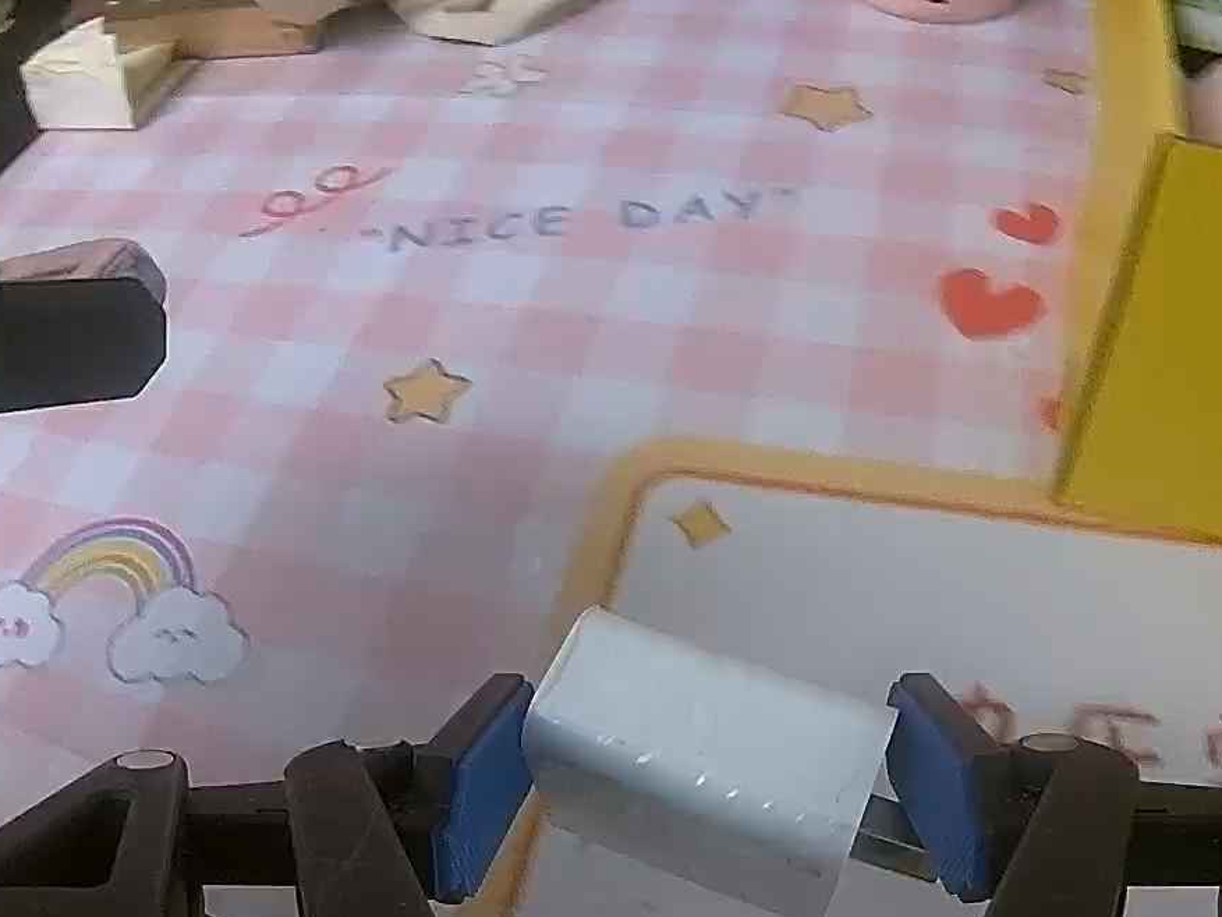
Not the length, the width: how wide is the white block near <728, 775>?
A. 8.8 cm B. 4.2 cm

B. 4.2 cm

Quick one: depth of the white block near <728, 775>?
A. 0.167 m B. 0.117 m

B. 0.117 m

